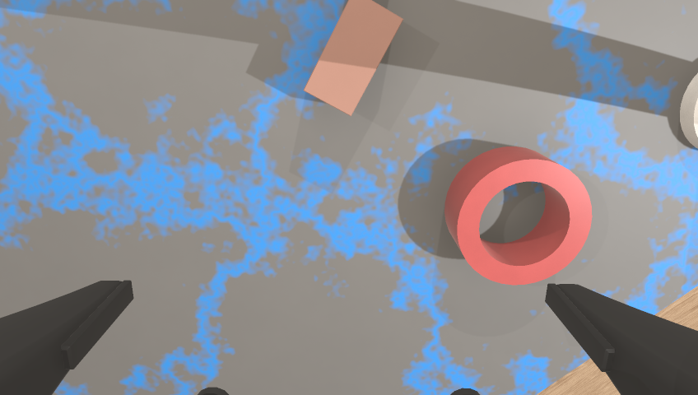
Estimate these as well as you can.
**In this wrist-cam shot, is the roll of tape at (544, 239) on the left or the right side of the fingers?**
right

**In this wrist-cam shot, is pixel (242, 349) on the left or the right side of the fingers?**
left

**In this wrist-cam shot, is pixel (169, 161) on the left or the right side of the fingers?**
left

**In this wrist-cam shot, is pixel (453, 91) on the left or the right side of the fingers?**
right

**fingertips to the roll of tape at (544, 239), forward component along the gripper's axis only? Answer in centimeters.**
28.3 cm

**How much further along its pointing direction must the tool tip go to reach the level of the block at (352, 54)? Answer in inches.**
9.9 in

